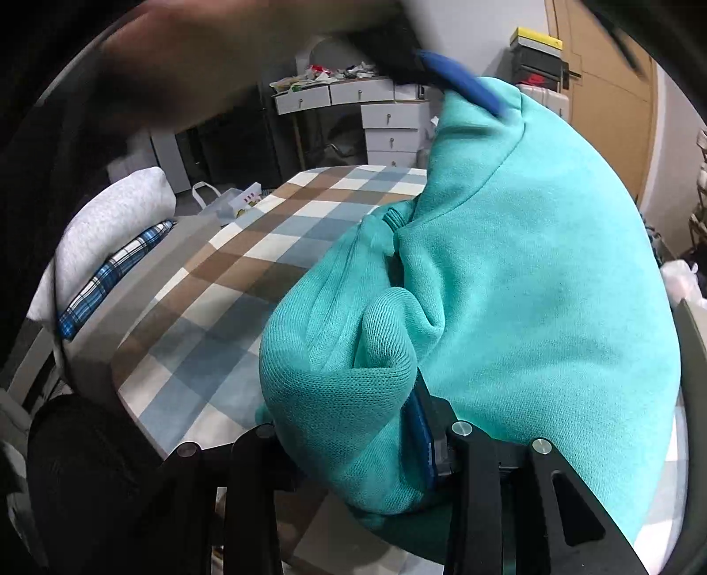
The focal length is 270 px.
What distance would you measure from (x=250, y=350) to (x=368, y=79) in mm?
1541

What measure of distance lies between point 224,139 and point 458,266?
217.2 centimetres

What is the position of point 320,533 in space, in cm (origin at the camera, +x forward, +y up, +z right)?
(12.2, -13.6, -2.4)

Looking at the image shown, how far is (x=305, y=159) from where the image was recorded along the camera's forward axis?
1702 mm

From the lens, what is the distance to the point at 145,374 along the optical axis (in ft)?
0.700

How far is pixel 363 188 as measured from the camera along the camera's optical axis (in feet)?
1.579

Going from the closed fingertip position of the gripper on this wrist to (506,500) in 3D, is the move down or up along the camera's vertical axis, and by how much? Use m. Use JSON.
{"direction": "down", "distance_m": 0.025}

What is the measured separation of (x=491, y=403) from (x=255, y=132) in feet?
6.569

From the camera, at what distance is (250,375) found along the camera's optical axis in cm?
21.2

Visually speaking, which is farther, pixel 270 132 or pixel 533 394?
pixel 270 132

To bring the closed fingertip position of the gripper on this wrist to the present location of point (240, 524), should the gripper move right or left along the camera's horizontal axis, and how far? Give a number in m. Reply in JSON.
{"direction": "left", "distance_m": 0.027}

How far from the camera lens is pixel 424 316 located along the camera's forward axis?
11.8cm

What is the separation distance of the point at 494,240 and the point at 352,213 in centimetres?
30.8

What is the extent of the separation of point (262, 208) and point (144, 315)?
28.0 centimetres

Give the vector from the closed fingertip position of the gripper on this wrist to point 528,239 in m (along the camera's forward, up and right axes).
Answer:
(0.003, 0.076, 0.096)

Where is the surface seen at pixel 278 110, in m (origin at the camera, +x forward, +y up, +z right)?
(1.315, 1.233, -0.508)

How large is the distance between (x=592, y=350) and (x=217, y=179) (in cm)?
261.2

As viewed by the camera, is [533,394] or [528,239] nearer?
[533,394]

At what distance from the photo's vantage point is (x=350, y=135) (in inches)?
58.16

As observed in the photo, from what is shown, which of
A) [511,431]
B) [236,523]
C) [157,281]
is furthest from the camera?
[157,281]

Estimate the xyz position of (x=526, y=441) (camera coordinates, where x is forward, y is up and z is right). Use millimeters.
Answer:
(83, -52, 65)

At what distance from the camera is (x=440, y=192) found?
15.4 centimetres

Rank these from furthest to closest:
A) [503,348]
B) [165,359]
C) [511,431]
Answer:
[165,359]
[503,348]
[511,431]

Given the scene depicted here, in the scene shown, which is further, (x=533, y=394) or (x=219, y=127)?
(x=219, y=127)

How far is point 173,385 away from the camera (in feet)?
0.670

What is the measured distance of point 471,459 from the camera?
62mm

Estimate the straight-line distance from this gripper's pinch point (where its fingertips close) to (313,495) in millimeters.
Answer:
88
